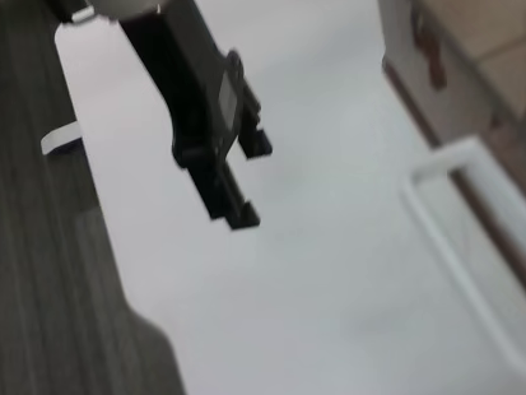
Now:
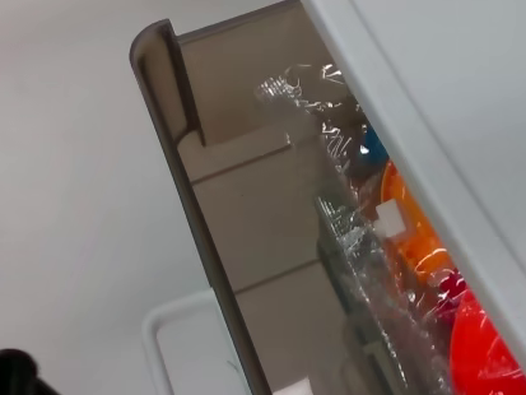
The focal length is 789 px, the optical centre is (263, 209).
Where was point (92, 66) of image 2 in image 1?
[266, 75]
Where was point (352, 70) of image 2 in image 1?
out of view
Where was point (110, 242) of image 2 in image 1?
[298, 229]
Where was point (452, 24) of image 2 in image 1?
out of view
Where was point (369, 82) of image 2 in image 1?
out of view
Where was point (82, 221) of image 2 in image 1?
[268, 211]
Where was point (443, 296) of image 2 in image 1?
out of view
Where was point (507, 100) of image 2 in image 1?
out of view
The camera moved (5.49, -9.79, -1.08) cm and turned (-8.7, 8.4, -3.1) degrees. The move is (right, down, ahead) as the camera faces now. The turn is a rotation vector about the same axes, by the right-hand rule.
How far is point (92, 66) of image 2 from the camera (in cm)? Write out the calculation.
Match in image 1: (266, 75)
Lens distortion: small
Corrected for the turn = (266, 75) rotated by (8.7, -8.4, 3.1) degrees = (158, -58)
Disparity in y = -58 - 66 = -124 px
Pixels from centre = -58 - 209 = -267 px
Depth = (focal length × move down - pixels from centre × move ahead) / disparity = (789 × (-9.79) - (-267) × (-1.08)) / (-124) = (-7724.31 - 288.36) / (-124) = -8012.67 / (-124) = 64.6 cm
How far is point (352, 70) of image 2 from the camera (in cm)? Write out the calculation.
Match in image 1: out of view, so can't triangulate
Depth by eye ≈ 29.0 cm
